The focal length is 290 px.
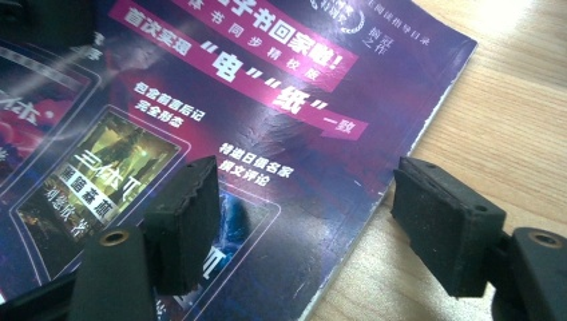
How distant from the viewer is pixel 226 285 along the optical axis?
91 mm

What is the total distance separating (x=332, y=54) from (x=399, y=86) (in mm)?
32

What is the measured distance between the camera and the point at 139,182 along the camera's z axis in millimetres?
112

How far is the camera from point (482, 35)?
14.9 cm

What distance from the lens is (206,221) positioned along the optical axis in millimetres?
78

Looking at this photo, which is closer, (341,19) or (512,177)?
(512,177)

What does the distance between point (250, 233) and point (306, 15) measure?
3.74 inches

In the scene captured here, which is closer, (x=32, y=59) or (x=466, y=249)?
(x=466, y=249)

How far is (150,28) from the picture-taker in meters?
0.129

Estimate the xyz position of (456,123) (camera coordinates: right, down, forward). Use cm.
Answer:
(7.4, -1.5, 12.3)

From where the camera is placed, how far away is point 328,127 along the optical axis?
10.5 cm

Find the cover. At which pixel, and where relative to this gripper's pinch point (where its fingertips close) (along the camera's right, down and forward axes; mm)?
[254,121], offset (-20, -21, -2)

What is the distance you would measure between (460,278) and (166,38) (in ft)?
0.451

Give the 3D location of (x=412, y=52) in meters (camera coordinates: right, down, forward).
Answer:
(0.060, -0.050, 0.135)

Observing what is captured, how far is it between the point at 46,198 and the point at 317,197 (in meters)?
0.107

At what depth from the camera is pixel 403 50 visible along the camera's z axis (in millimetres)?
135

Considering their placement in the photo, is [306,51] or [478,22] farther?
[478,22]

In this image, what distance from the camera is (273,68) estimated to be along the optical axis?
12.3cm
